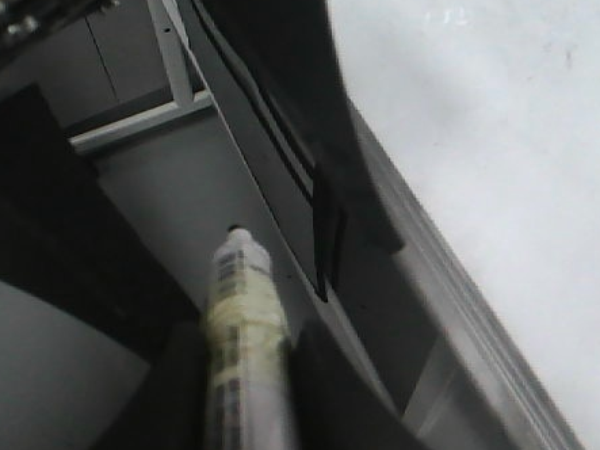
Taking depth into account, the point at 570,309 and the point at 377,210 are one hundred millimetres apart.
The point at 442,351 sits two hundred forty-five millimetres from the camera.
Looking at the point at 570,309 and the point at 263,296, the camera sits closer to the point at 263,296.
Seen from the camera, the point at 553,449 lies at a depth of two hundred ten millimetres.
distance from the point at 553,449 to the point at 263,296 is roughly one hundred thirty-seven millimetres
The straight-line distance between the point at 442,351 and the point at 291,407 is one hundred sixty-two millimetres.
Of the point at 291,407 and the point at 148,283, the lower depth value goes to the point at 291,407.
